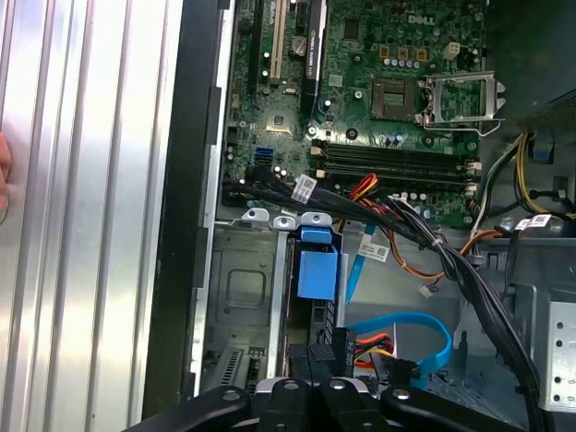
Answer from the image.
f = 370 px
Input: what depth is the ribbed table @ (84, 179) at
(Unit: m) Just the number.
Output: 0.360
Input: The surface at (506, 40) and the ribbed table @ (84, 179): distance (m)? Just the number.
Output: 0.425
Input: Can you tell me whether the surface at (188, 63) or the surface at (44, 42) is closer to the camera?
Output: surface at (188, 63)
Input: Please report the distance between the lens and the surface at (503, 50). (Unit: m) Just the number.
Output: 0.344
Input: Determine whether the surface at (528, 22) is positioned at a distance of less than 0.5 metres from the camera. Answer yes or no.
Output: Yes
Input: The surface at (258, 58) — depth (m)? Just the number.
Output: 0.348
